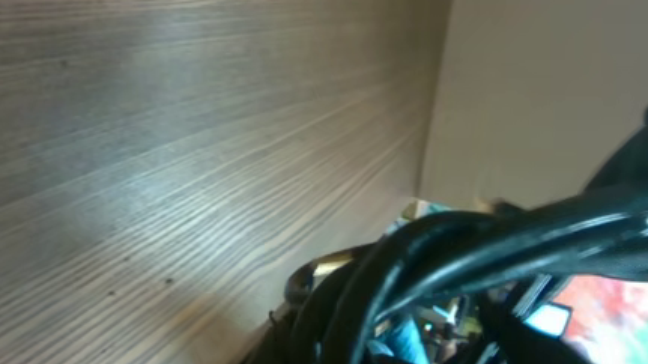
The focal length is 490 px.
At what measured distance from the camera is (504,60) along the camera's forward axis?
80.1 centimetres

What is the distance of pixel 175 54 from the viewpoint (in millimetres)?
296

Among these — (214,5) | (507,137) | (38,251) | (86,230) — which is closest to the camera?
(38,251)

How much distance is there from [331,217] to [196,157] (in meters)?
0.286

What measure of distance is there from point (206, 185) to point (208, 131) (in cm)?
4.2

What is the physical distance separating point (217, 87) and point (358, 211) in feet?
1.243

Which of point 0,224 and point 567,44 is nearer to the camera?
point 0,224

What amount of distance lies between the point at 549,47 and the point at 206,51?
2.053 feet

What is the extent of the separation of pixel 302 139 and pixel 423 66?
1.179ft

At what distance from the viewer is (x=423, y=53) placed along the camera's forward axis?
73.8 cm

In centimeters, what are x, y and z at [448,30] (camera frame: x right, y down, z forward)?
(21.0, -25.5, 82.5)

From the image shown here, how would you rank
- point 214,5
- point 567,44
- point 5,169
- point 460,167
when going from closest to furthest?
point 5,169, point 214,5, point 567,44, point 460,167

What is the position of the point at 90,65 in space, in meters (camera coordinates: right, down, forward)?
(-0.120, -0.060, 0.247)

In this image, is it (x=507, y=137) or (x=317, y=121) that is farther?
(x=507, y=137)

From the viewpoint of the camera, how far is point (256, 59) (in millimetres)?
371

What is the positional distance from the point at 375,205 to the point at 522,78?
1.061 ft

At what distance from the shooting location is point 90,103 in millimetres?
253

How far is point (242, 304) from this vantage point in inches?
18.21

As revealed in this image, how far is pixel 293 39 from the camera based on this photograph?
41.1cm

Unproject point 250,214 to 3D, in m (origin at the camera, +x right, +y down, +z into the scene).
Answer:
(-0.065, 0.028, 0.427)

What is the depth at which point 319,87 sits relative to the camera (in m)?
0.478

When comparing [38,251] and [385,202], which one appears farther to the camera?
[385,202]

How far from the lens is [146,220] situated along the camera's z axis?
314 millimetres
